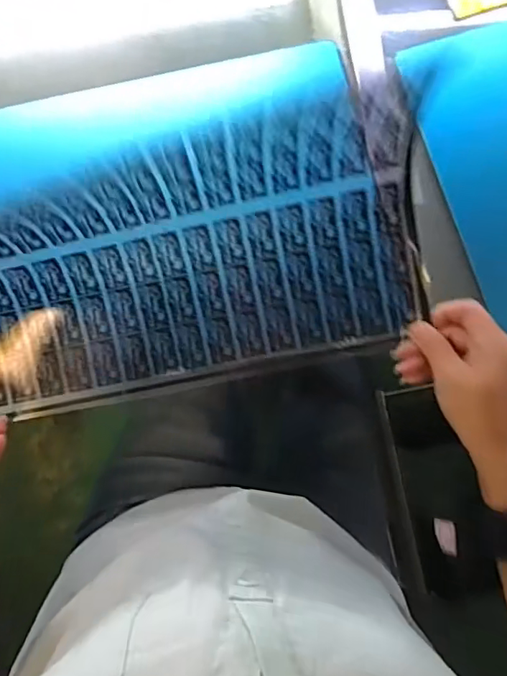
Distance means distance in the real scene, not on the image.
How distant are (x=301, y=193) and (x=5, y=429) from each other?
0.334m

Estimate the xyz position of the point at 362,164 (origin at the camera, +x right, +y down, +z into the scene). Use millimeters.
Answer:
(87, -140, 432)

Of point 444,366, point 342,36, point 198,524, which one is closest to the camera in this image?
point 198,524

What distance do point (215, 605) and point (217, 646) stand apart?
0.028 m

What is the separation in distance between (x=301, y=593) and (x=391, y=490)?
0.818 meters

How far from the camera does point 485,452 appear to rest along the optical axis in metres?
0.430

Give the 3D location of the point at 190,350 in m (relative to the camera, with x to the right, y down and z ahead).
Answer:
(-0.058, 0.011, 0.482)

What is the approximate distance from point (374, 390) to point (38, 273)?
79.2 cm

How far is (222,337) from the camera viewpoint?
48.3 centimetres

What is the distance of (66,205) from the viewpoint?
407 millimetres

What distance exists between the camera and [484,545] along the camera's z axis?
3.195 feet

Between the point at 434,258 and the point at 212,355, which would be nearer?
the point at 212,355

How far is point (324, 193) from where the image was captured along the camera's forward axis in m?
0.444

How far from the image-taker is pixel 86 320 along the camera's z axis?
0.477 m

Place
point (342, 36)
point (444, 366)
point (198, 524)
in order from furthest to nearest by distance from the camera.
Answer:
point (342, 36) > point (444, 366) > point (198, 524)

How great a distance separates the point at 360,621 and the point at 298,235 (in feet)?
0.954

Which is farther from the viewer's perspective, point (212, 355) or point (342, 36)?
point (342, 36)

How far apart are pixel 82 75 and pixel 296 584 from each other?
499 mm

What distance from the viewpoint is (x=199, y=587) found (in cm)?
30.3

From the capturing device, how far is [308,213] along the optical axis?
45.4 centimetres

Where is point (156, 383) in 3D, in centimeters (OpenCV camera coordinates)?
(-8.9, 4.1, 48.5)

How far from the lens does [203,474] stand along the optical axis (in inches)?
22.70
